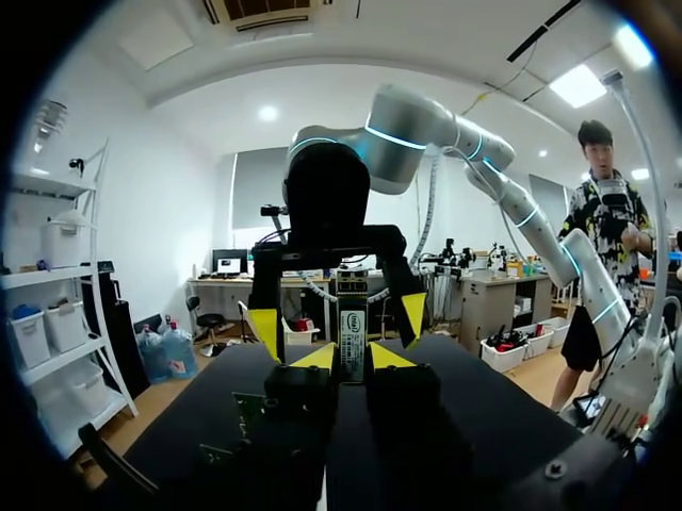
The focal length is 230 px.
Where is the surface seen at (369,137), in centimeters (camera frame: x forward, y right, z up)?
(28.5, 2.5, 17.5)

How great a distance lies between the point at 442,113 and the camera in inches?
10.34

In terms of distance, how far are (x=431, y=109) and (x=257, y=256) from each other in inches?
11.38

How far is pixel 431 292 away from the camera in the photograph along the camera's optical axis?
2.62 m

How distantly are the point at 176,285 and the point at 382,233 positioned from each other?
2.72 metres

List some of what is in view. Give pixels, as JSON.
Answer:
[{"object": "small optical module", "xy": [352, 319]}]

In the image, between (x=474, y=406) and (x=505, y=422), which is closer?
(x=505, y=422)

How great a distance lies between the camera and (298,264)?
0.19m

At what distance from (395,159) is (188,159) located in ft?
9.89

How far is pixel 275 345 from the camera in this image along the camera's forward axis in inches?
5.02

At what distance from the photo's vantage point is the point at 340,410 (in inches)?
13.10

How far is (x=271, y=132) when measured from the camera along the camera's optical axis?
2412mm

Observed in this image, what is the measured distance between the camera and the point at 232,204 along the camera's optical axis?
2911 millimetres

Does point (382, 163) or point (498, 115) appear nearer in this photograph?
point (382, 163)

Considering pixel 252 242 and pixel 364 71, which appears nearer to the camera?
pixel 364 71

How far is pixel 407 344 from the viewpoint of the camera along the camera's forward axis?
0.15 meters

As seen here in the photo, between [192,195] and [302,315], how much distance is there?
6.929 feet

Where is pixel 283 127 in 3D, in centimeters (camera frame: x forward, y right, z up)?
(232.3, -83.2, 164.3)
